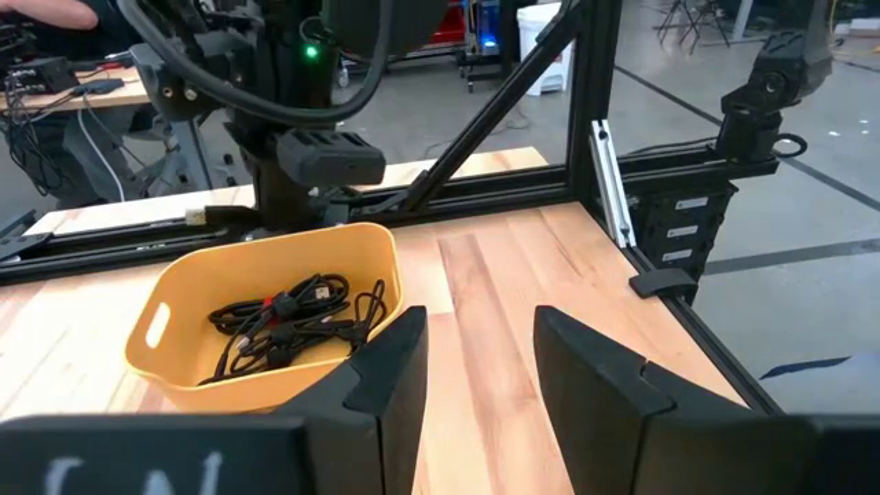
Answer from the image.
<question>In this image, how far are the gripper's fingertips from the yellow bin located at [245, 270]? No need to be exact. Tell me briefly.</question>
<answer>That's about 373 millimeters.</answer>
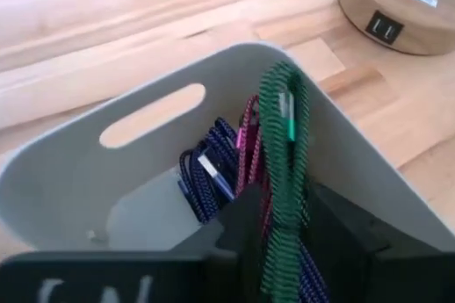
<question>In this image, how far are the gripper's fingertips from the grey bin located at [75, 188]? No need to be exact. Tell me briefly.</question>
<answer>That's about 117 millimeters.</answer>
